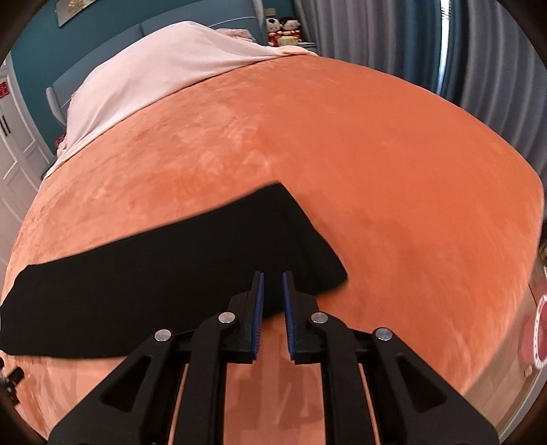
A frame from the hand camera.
what depth is the pants @ (170, 274) at
Use mm. Tell me briefly. -> The distance from the camera to the pants @ (170, 274) is 179 millimetres.
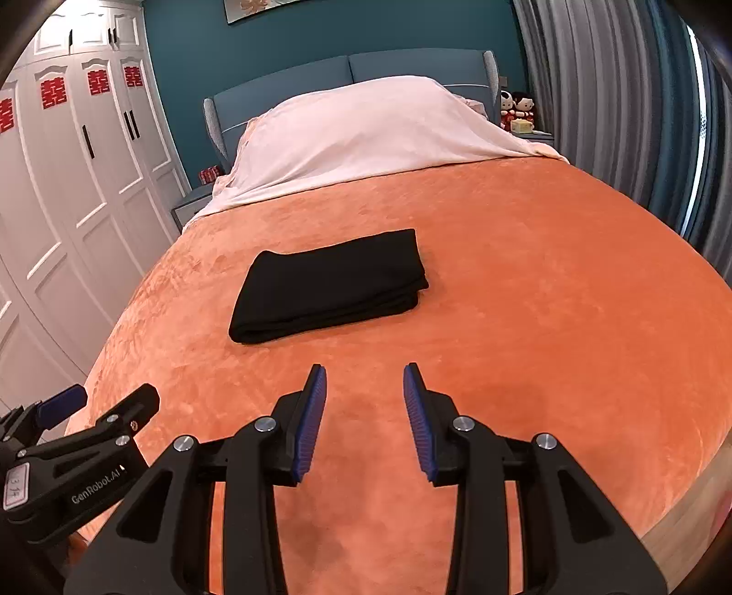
what depth is the surface at (469, 181) at
Use mm. Tell me briefly. -> The distance from the camera to the surface at (469, 181) is 823 millimetres.
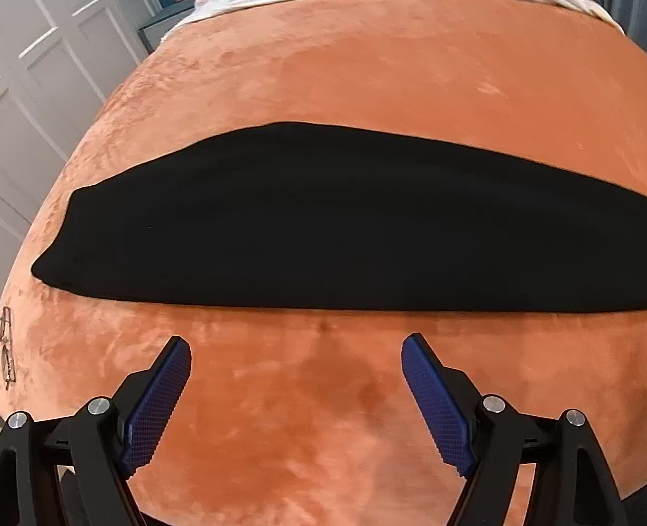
what depth is the surface at (190, 450) at
Use mm. Tell me briefly. -> The distance from the camera to the surface at (190, 450) is 205 millimetres.
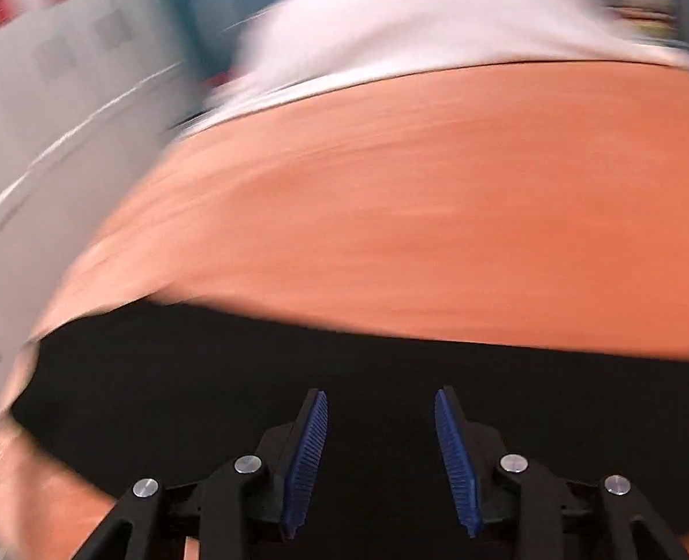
what depth is the orange blanket @ (440, 189) at
Use mm. Tell me briefly. -> The distance from the camera to the orange blanket @ (440, 189) is 358 millimetres.
